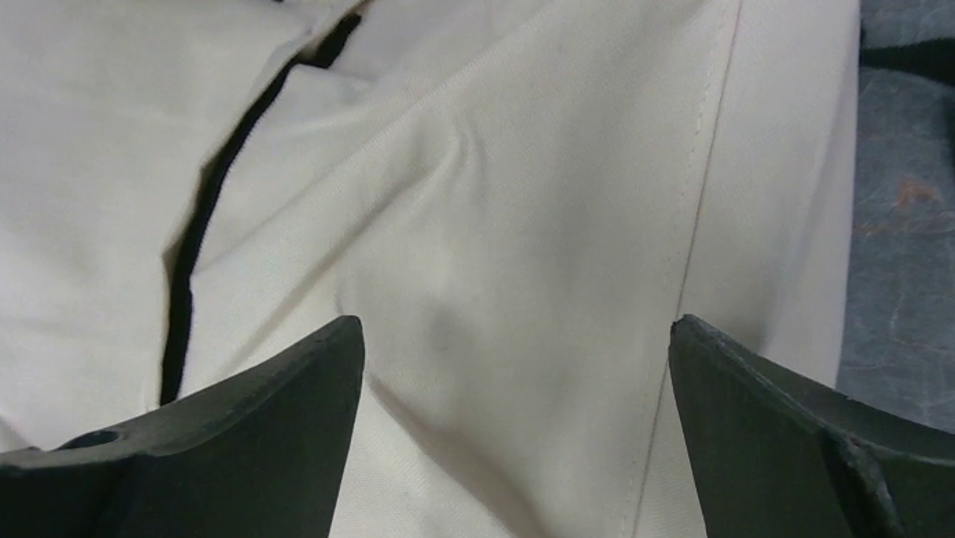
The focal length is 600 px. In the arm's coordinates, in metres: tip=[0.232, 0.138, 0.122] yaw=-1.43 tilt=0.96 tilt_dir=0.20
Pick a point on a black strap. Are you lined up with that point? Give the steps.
Black strap: at (946, 60)
Going straight down, the gripper lands at: (526, 321)
Gap right in the image ≈ 0.175 m
Gap up in the image ≈ 0.111 m
Image right, in the arm's axes = (cos(yaw), sin(yaw)) = (cos(-1.43), sin(-1.43)) = (0.140, -0.990)
Image up, in the arm's axes = (-sin(yaw), cos(yaw)) = (0.990, 0.140)
Move = gap right × image right + gap up × image up = 0.175 × (0.140, -0.990) + 0.111 × (0.990, 0.140) = (0.134, -0.158) m
New position = tip + move = (0.232, 0.138) + (0.134, -0.158) = (0.366, -0.020) m
Length of the move = √(0.134² + (-0.158)²) = 0.207 m
Lined up (within 0.02 m)? 0.207 ≥ 0.02, so no
